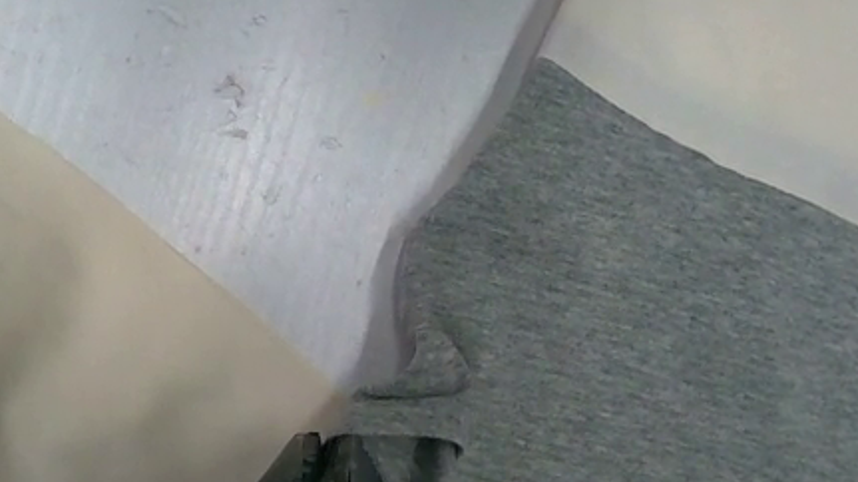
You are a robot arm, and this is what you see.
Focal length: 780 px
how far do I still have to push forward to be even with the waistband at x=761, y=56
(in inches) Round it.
3

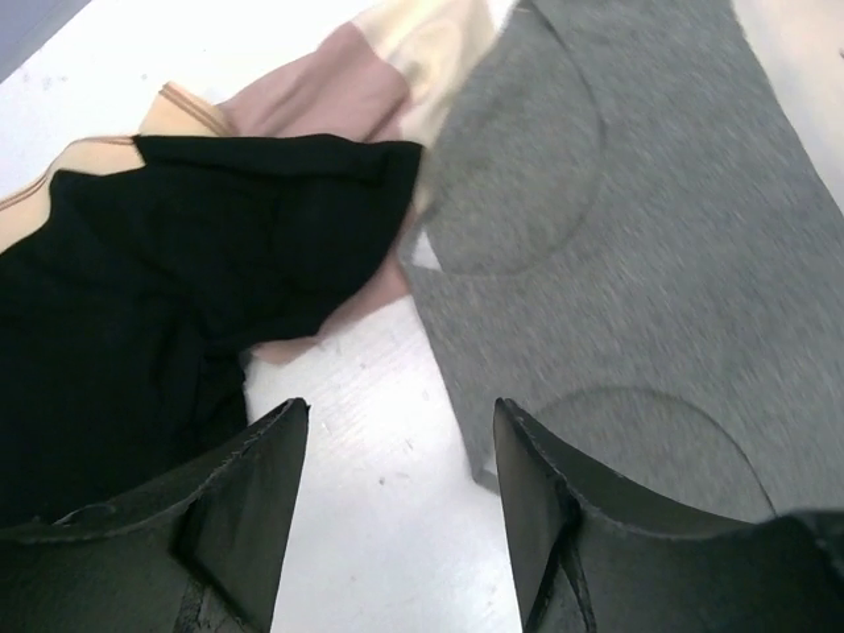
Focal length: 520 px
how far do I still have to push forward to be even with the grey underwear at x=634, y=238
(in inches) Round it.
5

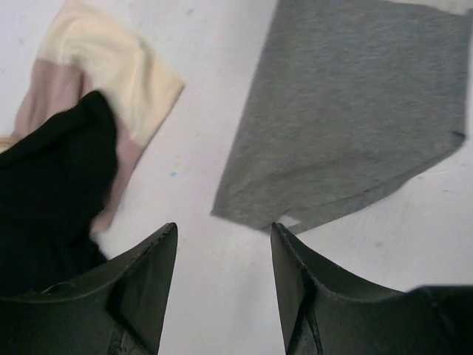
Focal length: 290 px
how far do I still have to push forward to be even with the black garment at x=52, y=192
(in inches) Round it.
5

